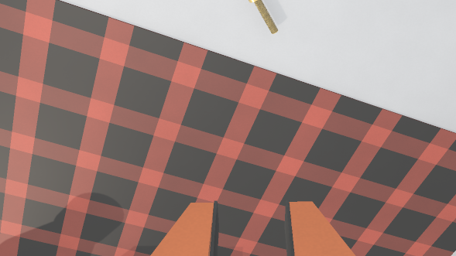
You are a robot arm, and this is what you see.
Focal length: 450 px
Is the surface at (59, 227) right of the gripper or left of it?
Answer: left
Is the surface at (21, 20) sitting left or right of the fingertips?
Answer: left
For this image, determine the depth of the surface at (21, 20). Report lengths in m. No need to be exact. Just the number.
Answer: 0.23
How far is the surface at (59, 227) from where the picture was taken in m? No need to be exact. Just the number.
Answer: 0.31
